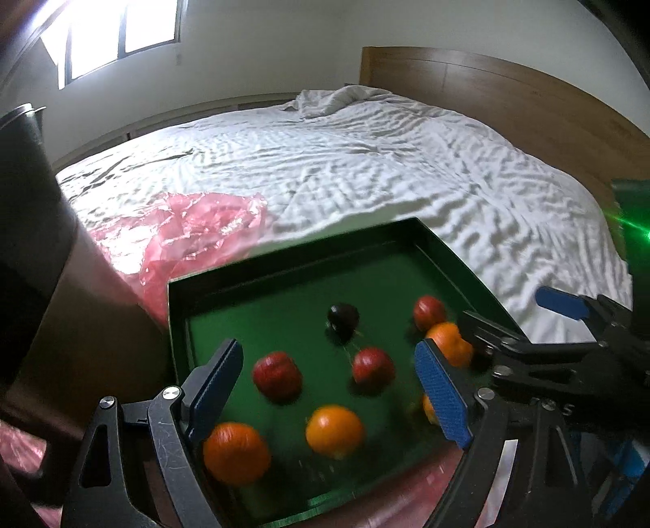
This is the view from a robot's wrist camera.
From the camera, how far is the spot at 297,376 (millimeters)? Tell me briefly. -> Looks like 167mm.
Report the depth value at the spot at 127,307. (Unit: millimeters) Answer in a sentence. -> Its depth is about 121mm.
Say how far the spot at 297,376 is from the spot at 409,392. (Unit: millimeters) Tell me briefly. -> roughly 93mm
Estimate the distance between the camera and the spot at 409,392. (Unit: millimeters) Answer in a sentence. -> I'd estimate 180mm.
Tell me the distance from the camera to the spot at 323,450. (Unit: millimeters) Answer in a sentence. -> It's 130mm away.
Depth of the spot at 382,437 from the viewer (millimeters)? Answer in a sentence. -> It's roughly 154mm from the lens.
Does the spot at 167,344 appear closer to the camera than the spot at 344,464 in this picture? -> no
